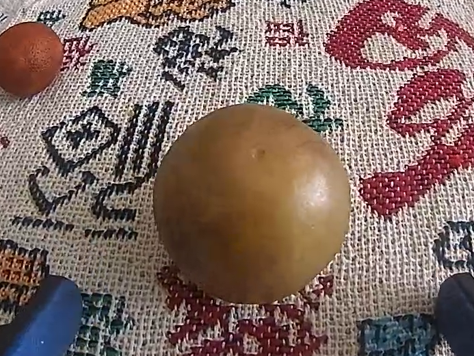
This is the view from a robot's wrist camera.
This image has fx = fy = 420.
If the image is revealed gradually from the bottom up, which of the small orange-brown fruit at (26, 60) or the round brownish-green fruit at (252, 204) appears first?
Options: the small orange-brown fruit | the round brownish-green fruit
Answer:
the round brownish-green fruit
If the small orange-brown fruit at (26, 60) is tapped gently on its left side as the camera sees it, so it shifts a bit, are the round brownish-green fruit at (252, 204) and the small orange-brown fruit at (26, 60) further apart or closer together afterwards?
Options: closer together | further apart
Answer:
closer together
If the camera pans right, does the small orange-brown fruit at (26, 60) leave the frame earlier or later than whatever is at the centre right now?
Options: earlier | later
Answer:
earlier
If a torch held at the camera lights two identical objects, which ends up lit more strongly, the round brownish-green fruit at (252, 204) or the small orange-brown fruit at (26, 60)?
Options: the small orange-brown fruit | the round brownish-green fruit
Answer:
the round brownish-green fruit
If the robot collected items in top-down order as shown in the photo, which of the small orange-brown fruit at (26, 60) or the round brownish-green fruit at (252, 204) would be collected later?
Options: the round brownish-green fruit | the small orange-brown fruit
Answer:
the round brownish-green fruit
